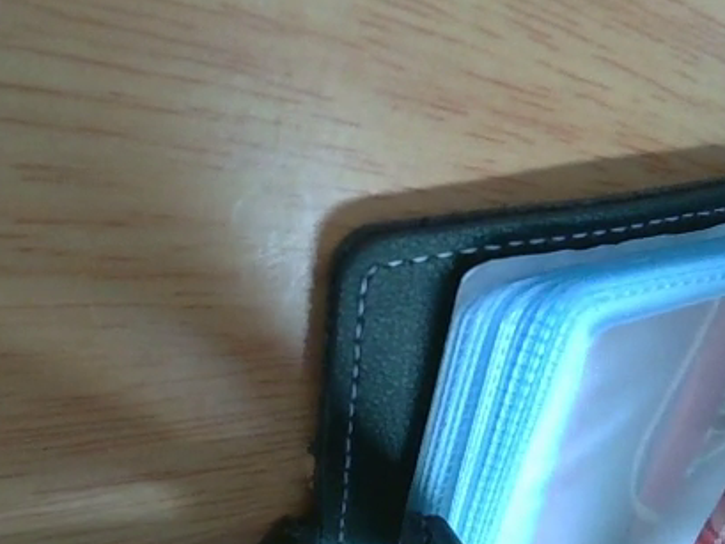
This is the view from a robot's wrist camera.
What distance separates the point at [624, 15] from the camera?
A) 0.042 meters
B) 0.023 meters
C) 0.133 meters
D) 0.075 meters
D)
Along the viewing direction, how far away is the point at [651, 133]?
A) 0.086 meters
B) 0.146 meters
A)
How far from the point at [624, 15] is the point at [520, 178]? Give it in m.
0.020 meters
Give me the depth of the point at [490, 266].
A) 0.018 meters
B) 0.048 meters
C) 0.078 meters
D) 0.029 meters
C)
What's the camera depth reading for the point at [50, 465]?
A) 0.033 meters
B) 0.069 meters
B)
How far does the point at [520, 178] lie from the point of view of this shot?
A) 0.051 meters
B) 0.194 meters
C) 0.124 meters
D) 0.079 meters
D)
